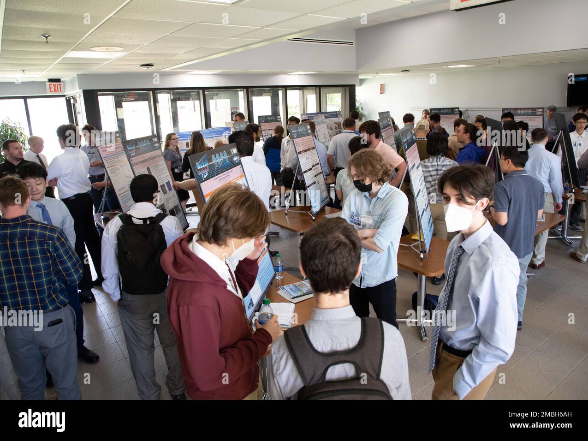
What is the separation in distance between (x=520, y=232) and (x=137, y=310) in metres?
3.10

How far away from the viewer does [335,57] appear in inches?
493

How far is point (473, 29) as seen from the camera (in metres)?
9.28

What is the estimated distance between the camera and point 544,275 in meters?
4.84

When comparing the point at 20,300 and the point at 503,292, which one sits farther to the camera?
the point at 20,300

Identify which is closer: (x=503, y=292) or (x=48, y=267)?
(x=503, y=292)

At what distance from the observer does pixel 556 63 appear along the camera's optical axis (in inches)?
462

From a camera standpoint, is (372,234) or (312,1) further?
(312,1)

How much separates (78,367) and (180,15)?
12.1ft

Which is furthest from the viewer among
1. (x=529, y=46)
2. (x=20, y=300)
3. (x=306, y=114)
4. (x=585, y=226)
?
(x=306, y=114)

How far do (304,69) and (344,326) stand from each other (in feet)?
39.8

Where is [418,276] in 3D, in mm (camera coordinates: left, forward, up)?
(-1135, 3588, -505)

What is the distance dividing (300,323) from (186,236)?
98 centimetres

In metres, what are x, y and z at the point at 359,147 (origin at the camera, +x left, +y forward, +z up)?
(-0.82, 4.94, 0.91)

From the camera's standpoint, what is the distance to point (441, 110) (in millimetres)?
12354

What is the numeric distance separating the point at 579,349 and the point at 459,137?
3.60 m

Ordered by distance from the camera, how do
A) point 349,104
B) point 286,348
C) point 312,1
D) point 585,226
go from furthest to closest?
1. point 349,104
2. point 585,226
3. point 312,1
4. point 286,348

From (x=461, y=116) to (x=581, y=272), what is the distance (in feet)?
27.1

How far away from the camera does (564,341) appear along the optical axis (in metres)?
3.54

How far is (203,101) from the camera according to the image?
12.0m

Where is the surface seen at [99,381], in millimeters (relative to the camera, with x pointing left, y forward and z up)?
(1585, 3227, -1309)

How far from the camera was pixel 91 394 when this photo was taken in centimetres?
306

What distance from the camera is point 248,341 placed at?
1.69 m
